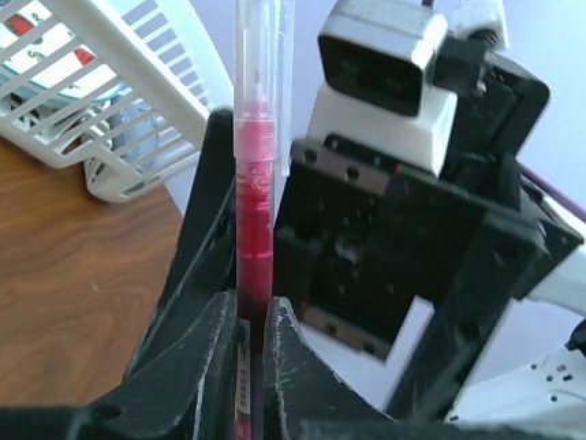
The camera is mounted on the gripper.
sensor-to-pink pen at (254, 219) distance (cm): 14
camera-nearest of point (17, 256) and point (111, 257): point (17, 256)
nearest pick (point (321, 331), point (551, 232)): point (321, 331)
